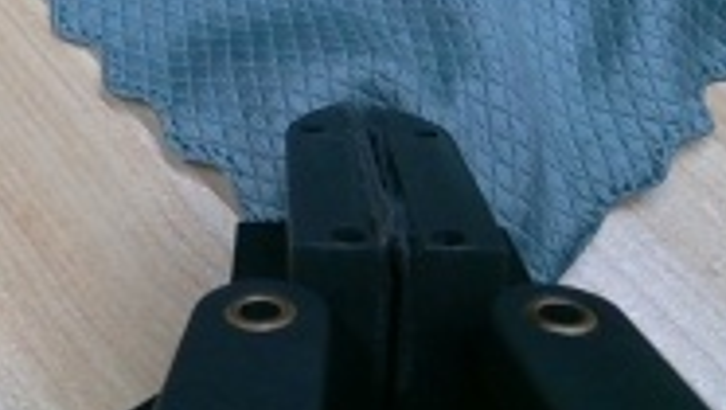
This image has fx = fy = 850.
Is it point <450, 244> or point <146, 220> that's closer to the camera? Point <450, 244>.
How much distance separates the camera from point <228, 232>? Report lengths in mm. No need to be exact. Roughly 110 mm.
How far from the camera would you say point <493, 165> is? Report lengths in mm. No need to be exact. Roughly 105 mm.
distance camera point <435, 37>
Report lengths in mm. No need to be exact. Roughly 129 mm.
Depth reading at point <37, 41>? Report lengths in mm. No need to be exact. Roughly 120 mm.
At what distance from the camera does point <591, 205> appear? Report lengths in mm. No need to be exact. Roughly 121 mm.
